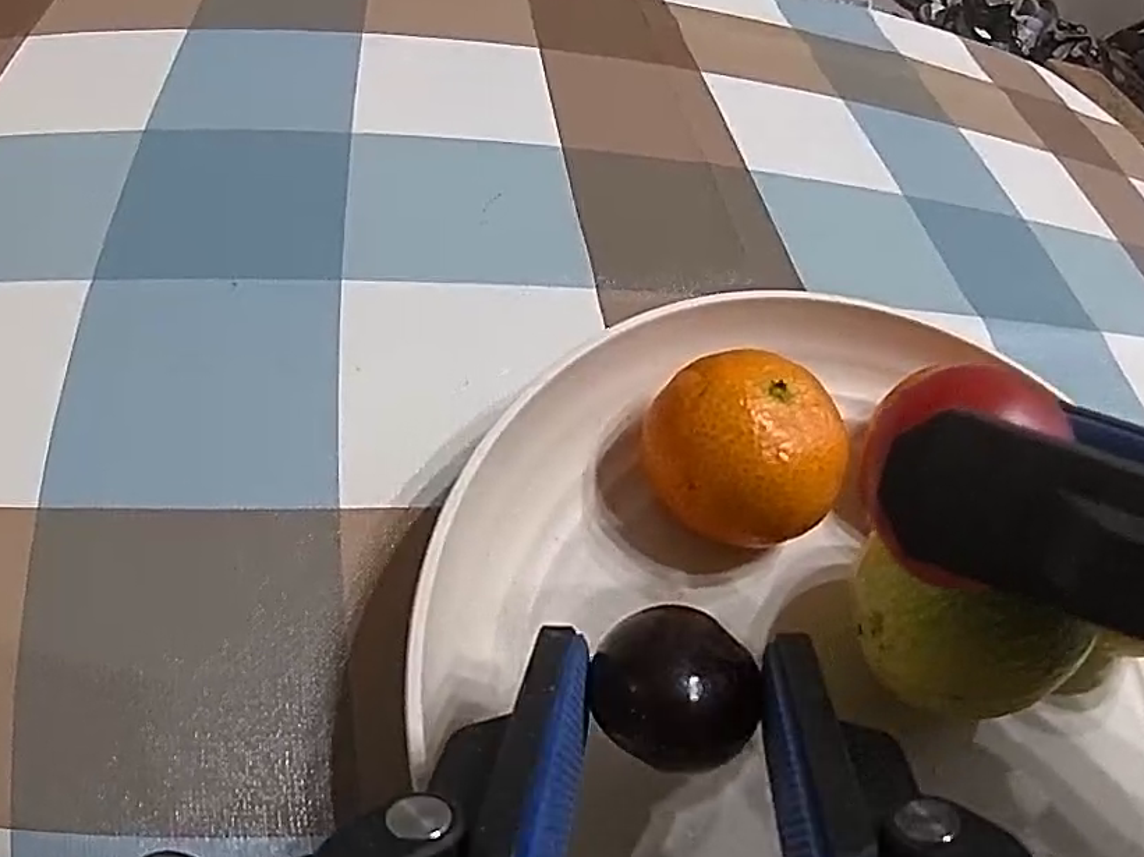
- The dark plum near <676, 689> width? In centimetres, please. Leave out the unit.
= 2.6
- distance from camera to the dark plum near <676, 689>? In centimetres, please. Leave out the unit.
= 11.6
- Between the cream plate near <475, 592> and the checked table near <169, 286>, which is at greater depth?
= checked table
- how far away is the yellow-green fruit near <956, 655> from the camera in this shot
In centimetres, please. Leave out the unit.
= 13.9
